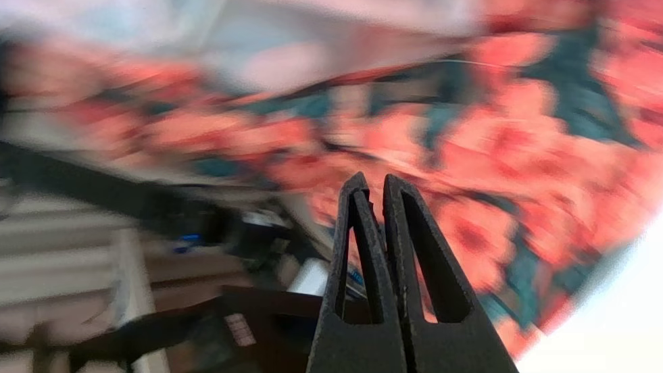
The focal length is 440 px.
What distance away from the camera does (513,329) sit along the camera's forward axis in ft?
1.22

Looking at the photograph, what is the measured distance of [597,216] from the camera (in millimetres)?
317

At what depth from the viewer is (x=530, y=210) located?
362mm

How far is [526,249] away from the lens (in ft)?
1.19

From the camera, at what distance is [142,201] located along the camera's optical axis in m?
0.69

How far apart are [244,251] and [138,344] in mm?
359

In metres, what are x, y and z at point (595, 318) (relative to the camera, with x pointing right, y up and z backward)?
(0.203, -0.101, -0.320)

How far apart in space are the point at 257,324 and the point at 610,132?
35.6 cm

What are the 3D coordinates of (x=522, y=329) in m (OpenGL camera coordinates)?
(0.165, -0.124, -0.365)

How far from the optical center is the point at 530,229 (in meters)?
0.36

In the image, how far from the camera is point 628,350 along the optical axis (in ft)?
0.98

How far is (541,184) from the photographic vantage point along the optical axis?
1.147 ft

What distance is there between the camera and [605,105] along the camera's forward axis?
0.31 metres

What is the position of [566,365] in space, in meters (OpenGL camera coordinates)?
(0.192, -0.146, -0.340)
